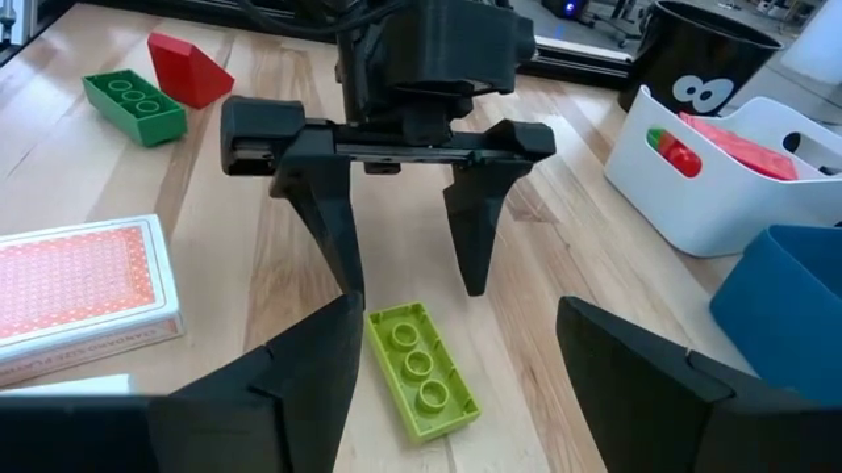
toward the green brick @ (150, 117), the camera-relative depth direction for the orange-backed card pack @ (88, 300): farther
For it to be horizontally centred in the picture, the green brick @ (150, 117) would have to travel to the right.
